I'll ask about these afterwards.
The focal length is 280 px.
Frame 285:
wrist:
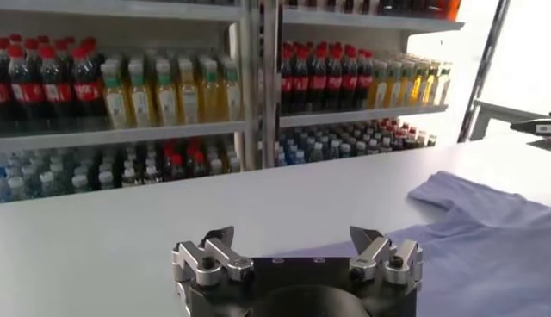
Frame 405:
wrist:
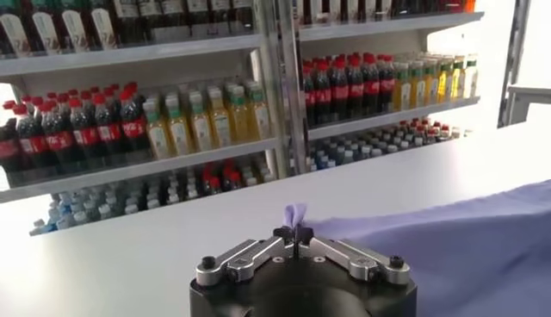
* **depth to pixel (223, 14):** 0.946 m
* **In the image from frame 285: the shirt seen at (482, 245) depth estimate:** 0.345 m
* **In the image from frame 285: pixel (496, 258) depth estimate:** 0.326 m
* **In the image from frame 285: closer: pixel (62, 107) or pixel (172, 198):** Pixel (172, 198)
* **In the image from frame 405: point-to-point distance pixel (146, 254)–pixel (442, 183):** 0.449 m
